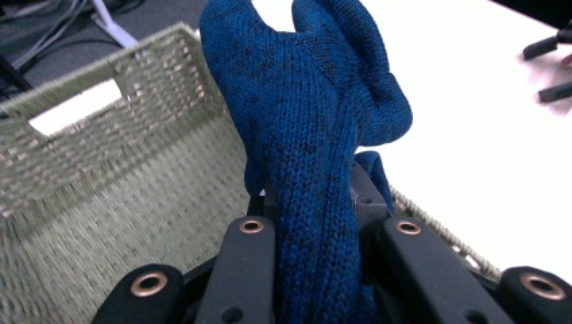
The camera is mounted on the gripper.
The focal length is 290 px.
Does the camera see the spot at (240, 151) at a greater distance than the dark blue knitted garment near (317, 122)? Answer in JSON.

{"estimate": true}

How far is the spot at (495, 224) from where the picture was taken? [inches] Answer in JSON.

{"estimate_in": 12.8}

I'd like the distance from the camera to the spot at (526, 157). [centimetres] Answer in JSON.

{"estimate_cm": 37.3}

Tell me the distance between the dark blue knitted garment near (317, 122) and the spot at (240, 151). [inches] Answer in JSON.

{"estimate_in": 10.9}

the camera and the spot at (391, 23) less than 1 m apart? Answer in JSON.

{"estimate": true}

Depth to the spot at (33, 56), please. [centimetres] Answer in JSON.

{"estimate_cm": 139.4}

